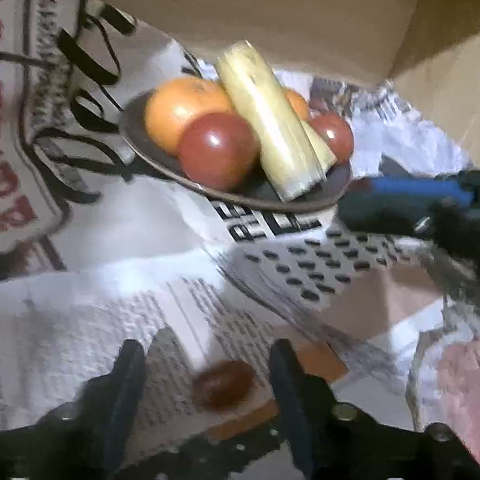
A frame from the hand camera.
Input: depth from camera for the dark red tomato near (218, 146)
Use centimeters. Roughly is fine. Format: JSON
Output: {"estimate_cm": 17}
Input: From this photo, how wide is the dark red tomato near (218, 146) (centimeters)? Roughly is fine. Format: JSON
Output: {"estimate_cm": 4}
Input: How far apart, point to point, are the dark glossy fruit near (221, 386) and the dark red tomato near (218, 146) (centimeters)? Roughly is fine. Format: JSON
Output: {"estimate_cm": 12}
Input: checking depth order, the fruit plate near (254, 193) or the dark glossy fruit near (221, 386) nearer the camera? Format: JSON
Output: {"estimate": "dark glossy fruit"}
